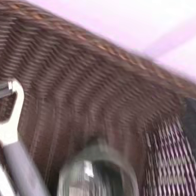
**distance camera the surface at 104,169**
360mm

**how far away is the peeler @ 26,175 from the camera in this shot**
316mm

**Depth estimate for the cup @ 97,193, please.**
352mm

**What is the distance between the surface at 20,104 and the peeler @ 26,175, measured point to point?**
79mm

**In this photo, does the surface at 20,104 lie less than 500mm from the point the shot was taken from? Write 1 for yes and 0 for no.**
1

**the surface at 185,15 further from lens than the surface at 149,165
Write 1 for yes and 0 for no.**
0

